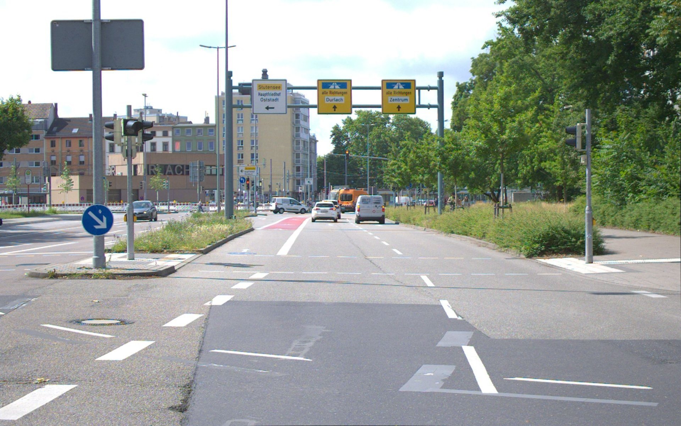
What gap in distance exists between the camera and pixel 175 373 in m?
10.1

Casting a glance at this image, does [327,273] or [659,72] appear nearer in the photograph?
[327,273]

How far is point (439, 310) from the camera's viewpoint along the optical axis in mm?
16060

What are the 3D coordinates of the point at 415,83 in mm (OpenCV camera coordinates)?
(3937, -6271, 61514)

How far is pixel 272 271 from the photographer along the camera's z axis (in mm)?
23844

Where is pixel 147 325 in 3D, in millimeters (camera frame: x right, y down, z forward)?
(-2165, 1316, 13809)

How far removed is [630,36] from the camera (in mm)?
45843

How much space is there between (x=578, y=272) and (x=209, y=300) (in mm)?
9546

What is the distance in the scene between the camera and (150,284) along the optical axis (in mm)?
19825

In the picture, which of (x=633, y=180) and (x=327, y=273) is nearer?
(x=327, y=273)

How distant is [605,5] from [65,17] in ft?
93.4

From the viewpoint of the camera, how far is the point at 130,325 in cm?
1383

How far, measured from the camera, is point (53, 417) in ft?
26.8

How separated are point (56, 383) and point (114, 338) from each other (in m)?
2.92

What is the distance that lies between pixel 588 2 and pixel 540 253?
20.4m

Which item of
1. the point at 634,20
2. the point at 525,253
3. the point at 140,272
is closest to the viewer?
the point at 140,272

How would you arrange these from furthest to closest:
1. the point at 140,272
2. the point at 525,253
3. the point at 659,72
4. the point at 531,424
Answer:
the point at 659,72 > the point at 525,253 > the point at 140,272 > the point at 531,424

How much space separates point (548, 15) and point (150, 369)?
4061cm

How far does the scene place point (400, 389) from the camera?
9.41 meters

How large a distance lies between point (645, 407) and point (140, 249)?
64.9ft

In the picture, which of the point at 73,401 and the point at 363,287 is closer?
the point at 73,401

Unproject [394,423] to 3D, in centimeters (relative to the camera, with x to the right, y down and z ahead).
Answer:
(38, 141, 806)

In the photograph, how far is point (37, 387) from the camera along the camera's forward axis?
933 cm
